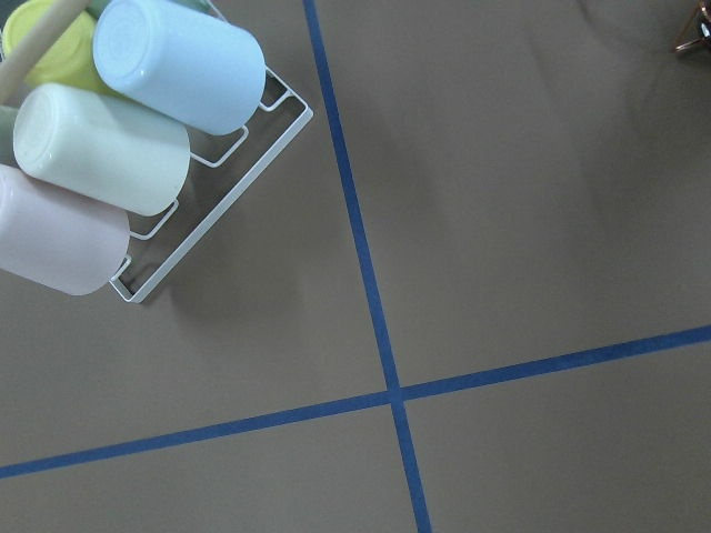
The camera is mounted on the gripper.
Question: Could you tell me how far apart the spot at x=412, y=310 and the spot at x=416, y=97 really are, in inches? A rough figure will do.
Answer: 7 inches

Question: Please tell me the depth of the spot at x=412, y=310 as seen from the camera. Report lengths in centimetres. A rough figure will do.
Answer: 39 centimetres

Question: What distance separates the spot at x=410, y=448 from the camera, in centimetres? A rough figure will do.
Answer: 37 centimetres

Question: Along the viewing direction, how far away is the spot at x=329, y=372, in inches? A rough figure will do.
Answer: 16 inches

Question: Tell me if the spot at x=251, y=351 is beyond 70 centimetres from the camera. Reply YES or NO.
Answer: NO

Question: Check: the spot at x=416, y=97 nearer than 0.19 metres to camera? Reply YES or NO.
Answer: NO

